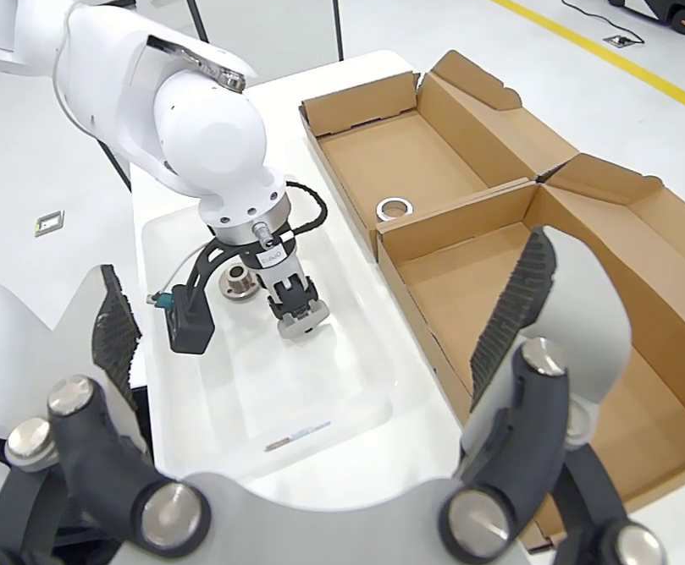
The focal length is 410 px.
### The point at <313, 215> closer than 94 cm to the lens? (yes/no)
yes

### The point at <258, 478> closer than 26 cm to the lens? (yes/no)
no

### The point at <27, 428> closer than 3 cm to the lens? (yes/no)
no

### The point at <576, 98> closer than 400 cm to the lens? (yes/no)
yes

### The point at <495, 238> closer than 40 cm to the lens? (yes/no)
no

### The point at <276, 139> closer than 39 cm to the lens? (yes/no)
no

